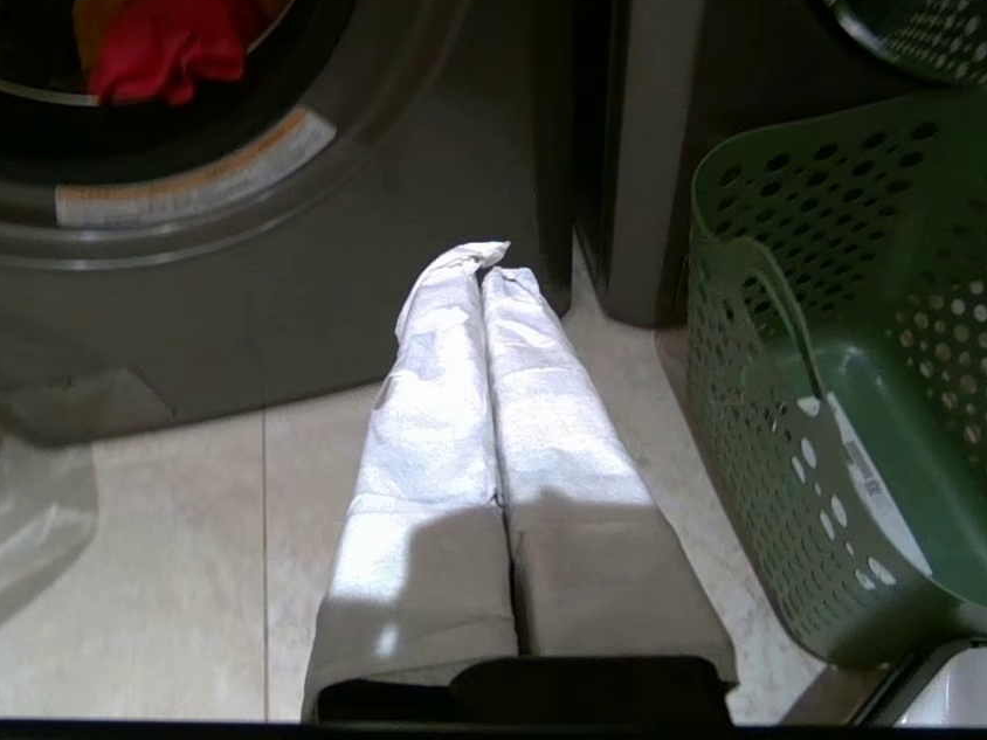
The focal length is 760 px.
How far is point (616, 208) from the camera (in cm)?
71.2
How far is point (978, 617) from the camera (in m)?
0.424
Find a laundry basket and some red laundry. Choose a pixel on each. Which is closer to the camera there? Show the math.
Laundry basket: pixel (946, 402), depth ≈ 71.6 cm
Red laundry: pixel (174, 37), depth ≈ 62.2 cm
Depths: 62.2 < 71.6
Closer: red laundry
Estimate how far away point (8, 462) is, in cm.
90.0
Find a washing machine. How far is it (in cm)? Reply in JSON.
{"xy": [186, 310], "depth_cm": 70.6}
